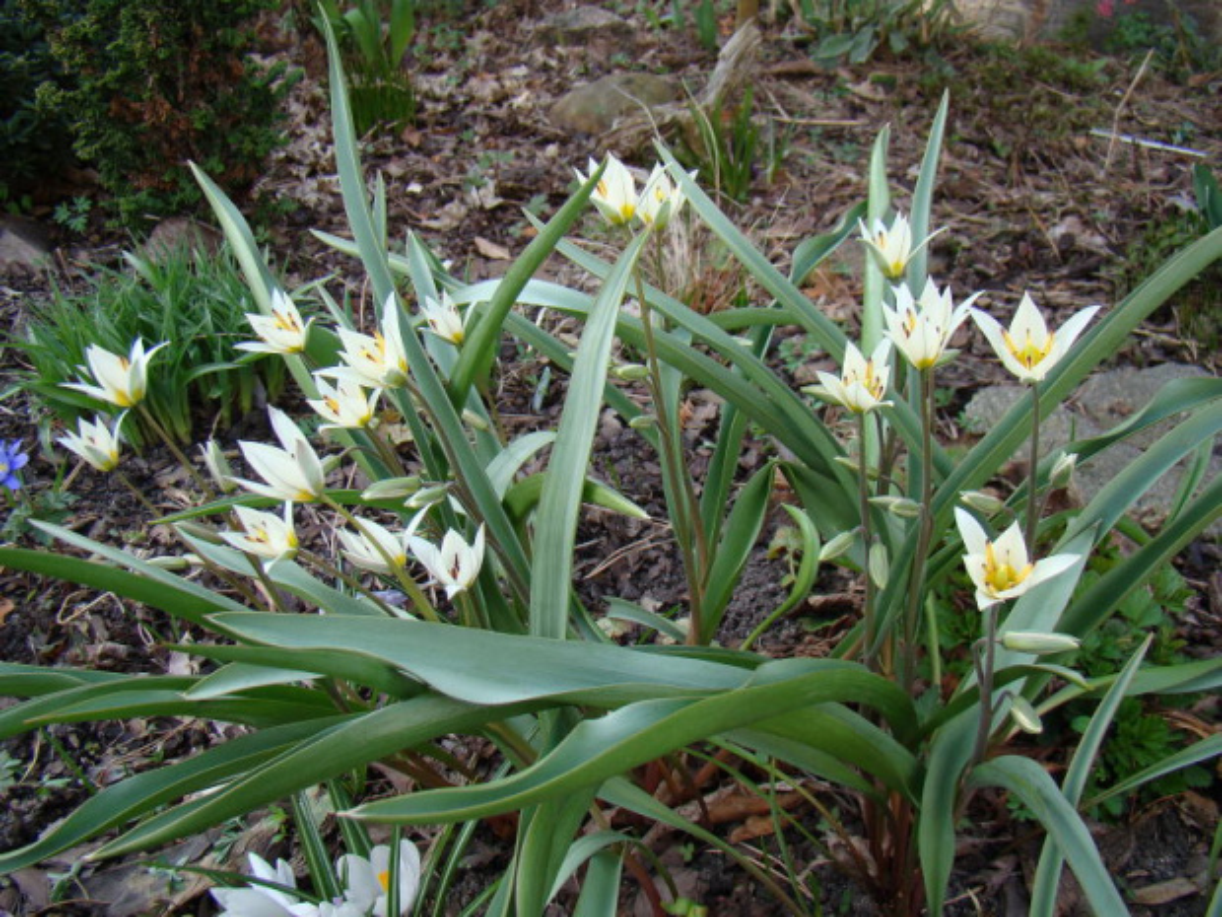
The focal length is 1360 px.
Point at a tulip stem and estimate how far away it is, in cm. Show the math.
Pixel: (677, 476)
Edge pixels: (637, 267), (700, 641)
Size in the image = sqrt((700 - 637)^2 + (641 - 267)^2) = 379 px
Physical size: about 18.6 cm
Depth = focal length * physical size / size in the image = 1360 * 18.6 / 379 = 66.7 cm
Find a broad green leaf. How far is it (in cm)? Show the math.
Pixel: (623, 744)
Edge pixels: (355, 815), (891, 685)
Size in the image = sqrt((891 - 355)^2 + (815 - 685)^2) = 552 px
Physical size: about 19.2 cm
Depth = focal length * physical size / size in the image = 1360 * 19.2 / 552 = 47.3 cm
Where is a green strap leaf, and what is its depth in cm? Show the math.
Pixel: (574, 456)
Edge pixels: (535, 634), (633, 239)
Size in the image = sqrt((633 - 535)^2 + (634 - 239)^2) = 407 px
Physical size: about 17.4 cm
Depth = focal length * physical size / size in the image = 1360 * 17.4 / 407 = 58.1 cm
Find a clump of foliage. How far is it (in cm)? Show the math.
Pixel: (152, 316)
Edge pixels: (8, 342), (282, 367)
Size in the image = sqrt((282 - 8)^2 + (367 - 342)^2) = 275 px
Physical size: about 19.9 cm
Depth = focal length * physical size / size in the image = 1360 * 19.9 / 275 = 98.4 cm
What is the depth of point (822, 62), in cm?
147.3
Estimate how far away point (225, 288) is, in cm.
99.2
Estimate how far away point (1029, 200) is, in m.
1.205
